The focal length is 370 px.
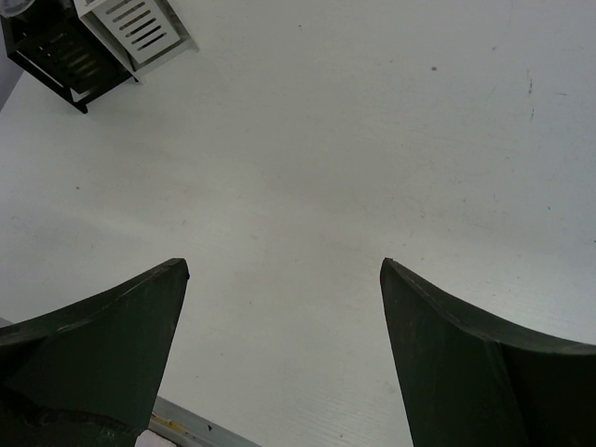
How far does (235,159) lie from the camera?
490mm

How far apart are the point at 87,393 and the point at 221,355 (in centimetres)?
35.4

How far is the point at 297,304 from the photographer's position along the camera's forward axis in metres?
0.410

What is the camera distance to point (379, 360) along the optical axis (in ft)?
1.222

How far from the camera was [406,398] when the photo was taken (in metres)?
0.118

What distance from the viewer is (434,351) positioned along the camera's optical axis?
0.094 metres

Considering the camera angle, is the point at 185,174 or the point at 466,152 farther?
the point at 185,174

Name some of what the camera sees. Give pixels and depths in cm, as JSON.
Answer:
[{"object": "black rack box", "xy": [56, 50], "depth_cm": 49.1}, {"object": "white rack box", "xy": [140, 28], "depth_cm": 50.9}]

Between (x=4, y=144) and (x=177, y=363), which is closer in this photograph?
(x=177, y=363)

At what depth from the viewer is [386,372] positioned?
36.7 centimetres

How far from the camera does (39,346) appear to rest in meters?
0.065

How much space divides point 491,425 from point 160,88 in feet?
2.009

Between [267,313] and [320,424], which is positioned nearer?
[320,424]

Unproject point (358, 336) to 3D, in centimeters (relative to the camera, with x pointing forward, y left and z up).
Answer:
(38.5, -6.3, -11.3)

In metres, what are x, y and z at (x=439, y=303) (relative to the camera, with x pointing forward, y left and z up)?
(0.099, -0.038, -0.020)

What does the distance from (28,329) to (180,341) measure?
38.1 cm

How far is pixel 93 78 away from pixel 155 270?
0.555 meters

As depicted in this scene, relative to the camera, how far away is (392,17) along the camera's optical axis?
49.7cm
